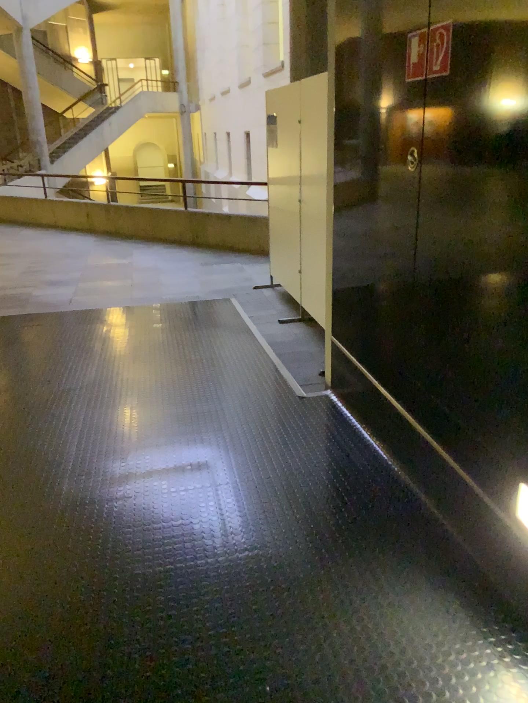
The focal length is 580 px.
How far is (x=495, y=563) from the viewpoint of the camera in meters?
1.77

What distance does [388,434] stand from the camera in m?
2.59

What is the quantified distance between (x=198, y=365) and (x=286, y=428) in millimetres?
1135

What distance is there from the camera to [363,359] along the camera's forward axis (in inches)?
111

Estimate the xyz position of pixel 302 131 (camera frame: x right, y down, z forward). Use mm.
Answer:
(292, -1561, 4285)

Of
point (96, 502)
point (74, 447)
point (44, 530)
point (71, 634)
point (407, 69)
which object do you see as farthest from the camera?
point (74, 447)

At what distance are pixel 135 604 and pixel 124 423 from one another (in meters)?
1.35

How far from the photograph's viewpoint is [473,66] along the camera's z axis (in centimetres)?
162

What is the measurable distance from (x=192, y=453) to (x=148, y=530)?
589mm

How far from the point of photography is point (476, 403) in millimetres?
1812

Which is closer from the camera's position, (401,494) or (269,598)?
(269,598)

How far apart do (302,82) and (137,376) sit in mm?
2451

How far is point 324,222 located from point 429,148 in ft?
8.24

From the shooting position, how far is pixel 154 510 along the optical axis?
223cm

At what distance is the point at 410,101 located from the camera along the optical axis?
6.57ft

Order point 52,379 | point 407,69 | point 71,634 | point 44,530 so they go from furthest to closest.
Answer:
1. point 52,379
2. point 44,530
3. point 407,69
4. point 71,634

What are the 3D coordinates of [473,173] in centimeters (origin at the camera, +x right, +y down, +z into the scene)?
(61, -50, 169)

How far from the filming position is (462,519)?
191 cm

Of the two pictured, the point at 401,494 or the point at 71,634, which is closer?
the point at 71,634

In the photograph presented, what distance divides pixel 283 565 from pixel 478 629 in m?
0.60

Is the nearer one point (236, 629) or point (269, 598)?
point (236, 629)

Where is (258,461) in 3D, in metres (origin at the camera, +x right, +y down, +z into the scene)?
(-0.02, 0.52, 2.57)

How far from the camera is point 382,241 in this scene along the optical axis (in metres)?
2.32
